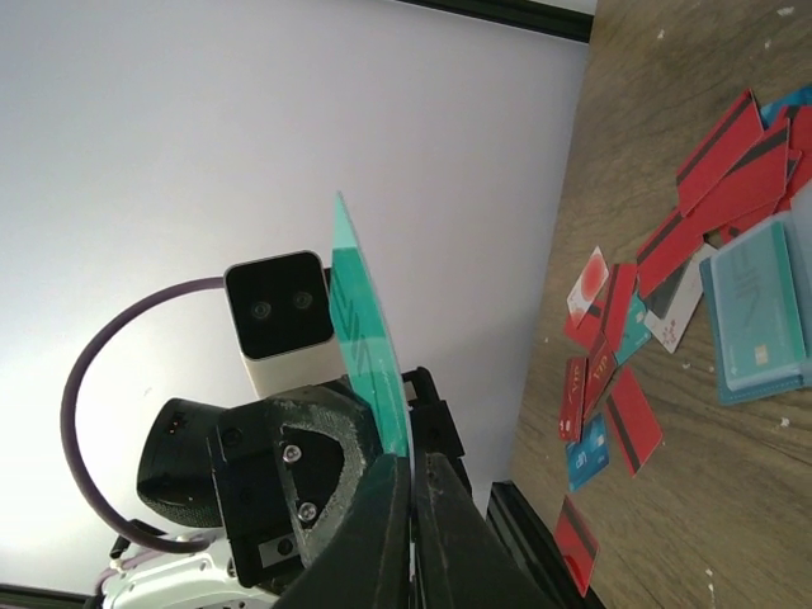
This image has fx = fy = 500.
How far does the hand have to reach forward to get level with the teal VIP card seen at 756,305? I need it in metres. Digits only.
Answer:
0.195
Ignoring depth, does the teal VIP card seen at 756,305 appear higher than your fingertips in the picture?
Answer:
yes
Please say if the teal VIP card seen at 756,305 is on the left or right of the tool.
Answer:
right
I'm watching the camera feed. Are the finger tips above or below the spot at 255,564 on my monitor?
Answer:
above
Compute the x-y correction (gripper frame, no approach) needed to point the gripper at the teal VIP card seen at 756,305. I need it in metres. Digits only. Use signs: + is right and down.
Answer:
[0.206, 0.052]
